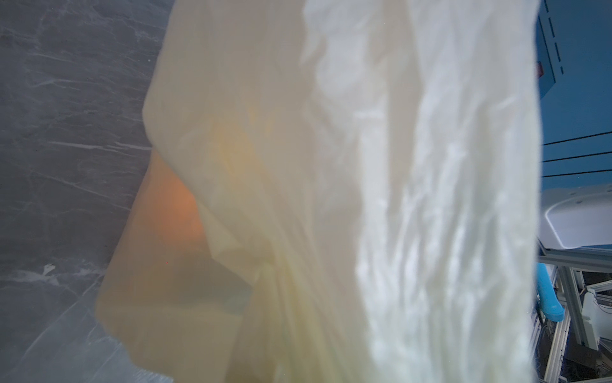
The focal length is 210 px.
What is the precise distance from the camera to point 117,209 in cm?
18.7

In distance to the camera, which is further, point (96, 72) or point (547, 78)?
point (547, 78)

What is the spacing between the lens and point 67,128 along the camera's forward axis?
0.577 feet

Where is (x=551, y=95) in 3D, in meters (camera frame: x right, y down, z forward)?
(0.515, -0.176, 0.436)

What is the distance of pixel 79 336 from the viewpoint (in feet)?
0.555

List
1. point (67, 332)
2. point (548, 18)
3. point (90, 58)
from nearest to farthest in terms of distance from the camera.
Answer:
point (67, 332) < point (90, 58) < point (548, 18)

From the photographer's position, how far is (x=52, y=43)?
176 mm

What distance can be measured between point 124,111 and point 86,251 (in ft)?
0.382

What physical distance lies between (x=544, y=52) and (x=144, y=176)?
0.702m

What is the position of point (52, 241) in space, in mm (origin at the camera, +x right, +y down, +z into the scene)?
(-191, 39, 166)

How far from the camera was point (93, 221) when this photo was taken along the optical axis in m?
0.179

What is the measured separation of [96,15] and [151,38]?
0.041 metres

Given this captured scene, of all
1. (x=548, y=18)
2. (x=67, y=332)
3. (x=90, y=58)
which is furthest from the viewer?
(x=548, y=18)

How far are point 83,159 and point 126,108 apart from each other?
0.175ft

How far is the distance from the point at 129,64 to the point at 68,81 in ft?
0.156

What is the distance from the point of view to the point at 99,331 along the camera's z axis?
175 millimetres

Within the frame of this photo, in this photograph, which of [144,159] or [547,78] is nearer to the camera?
[144,159]

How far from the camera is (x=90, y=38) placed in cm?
18.8

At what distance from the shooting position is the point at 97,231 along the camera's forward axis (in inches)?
7.06

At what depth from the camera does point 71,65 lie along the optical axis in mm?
180

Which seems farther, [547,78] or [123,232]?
[547,78]

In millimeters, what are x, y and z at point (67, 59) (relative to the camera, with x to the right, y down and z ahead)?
(-194, -100, 179)

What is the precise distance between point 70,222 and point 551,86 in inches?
30.28
